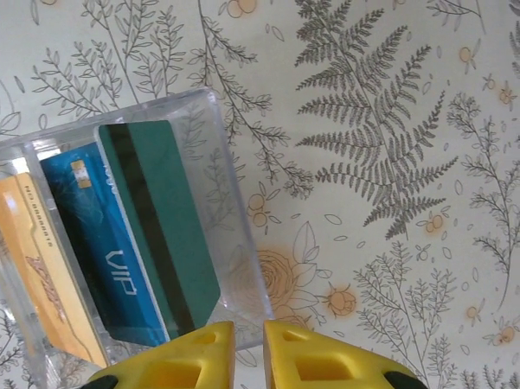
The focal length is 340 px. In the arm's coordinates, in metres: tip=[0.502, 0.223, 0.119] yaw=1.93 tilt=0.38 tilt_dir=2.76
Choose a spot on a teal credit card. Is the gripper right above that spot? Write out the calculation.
Teal credit card: at (140, 150)
Going straight down, the gripper lands at: (208, 258)
Error right in the image ≈ -0.028 m
Error up in the image ≈ 0.051 m
Image right, in the arm's axes = (cos(yaw), sin(yaw)) = (cos(1.93), sin(1.93)) = (-0.352, 0.936)
Image up, in the arm's axes = (-sin(yaw), cos(yaw)) = (-0.936, -0.352)
Move = error right × image right + error up × image up = -0.028 × (-0.352, 0.936) + 0.051 × (-0.936, -0.352) = (-0.038, -0.044) m
Goal = tip + move = (0.502, 0.223) + (-0.038, -0.044) = (0.464, 0.179) m
Length of the move = √((-0.038)² + (-0.044)²) = 0.058 m
Lined up (within 0.02 m)? 0.058 ≥ 0.02, so no
